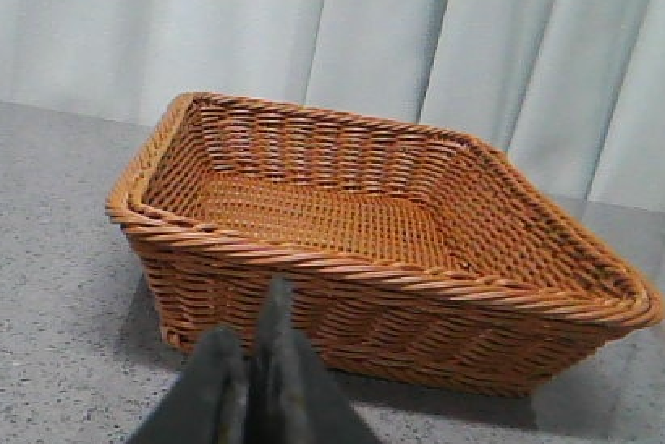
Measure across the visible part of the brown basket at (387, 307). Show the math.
Physical size ≈ 24.1 cm
Opposite edges: (106, 208), (654, 287)
Apparent size = √((654 − 106)² + (287 − 208)²) = 554 px
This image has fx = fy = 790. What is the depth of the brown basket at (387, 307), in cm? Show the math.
Depth = focal length × physical size / apparent size = 790 × 24.1 / 554 = 34.4 cm
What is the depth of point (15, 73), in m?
0.771
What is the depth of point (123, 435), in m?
0.292
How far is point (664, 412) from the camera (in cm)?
38.6
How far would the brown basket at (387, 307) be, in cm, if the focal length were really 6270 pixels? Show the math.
Depth = focal length × physical size / apparent size = 6270 × 24.1 / 554 = 272.8 cm
